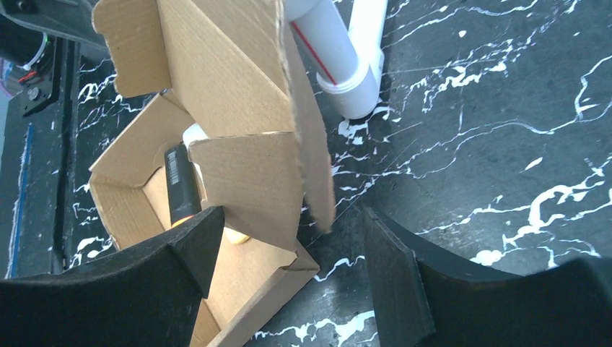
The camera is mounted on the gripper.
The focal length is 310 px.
Q1. From where this photo was taken, how far away is the surface at (432, 228), in cm? No need to be exact. Number only.
A1. 19

Q2. From where this photo was taken, how far away is the surface at (192, 259), in cm? No need to be exact. Number only.
A2. 11

Q3. From where this photo was taken, how far away is the surface at (574, 241), in cm? No need to be exact. Number only.
A3. 16

Q4. From where this photo was taken, how far away is the surface at (328, 302), in cm? No need to be exact. Number only.
A4. 21

